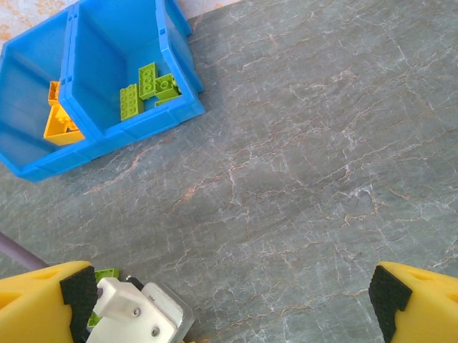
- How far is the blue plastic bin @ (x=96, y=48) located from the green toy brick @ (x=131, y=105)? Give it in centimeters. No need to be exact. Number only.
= 11
